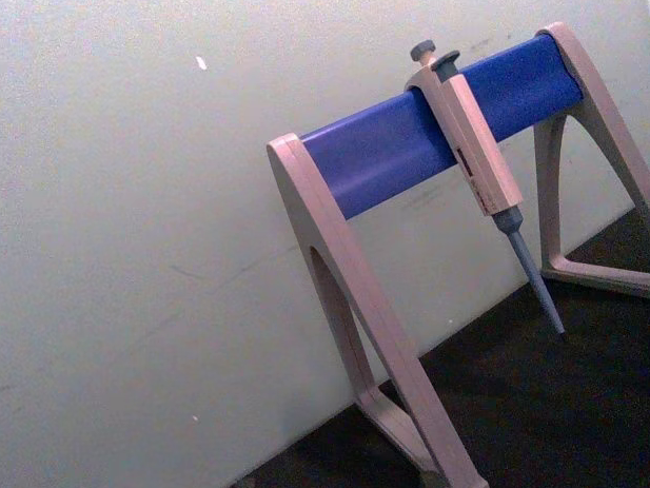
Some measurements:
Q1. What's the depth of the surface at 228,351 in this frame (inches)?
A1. 15.5 in

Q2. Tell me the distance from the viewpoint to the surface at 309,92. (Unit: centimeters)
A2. 37.6 cm

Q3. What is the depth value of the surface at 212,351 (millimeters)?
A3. 388 mm

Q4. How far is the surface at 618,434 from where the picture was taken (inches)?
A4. 9.1 in

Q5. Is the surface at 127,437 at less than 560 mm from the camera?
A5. Yep

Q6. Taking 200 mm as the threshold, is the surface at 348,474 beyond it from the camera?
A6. Yep

